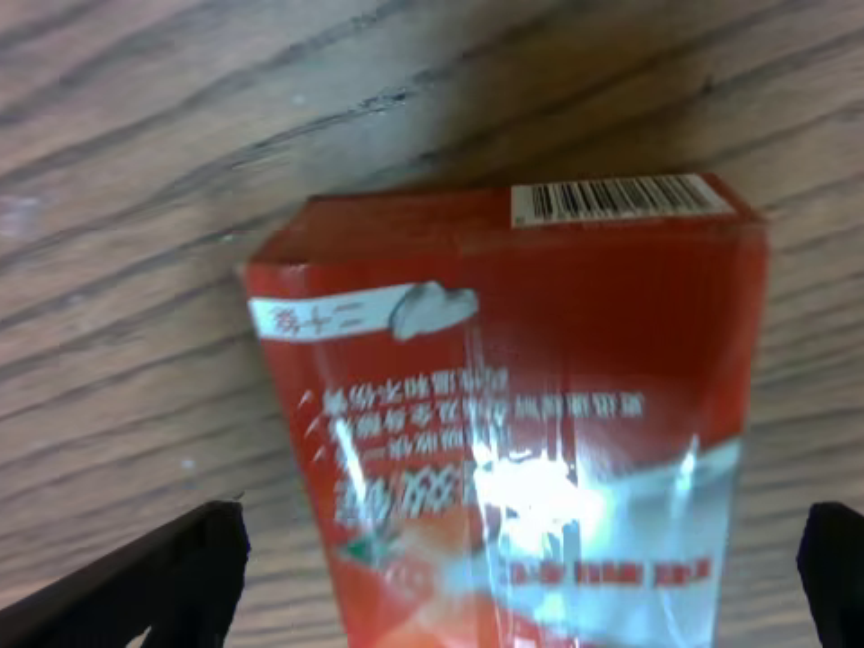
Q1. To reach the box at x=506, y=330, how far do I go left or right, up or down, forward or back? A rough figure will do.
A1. left 0cm; up 4cm; forward 0cm

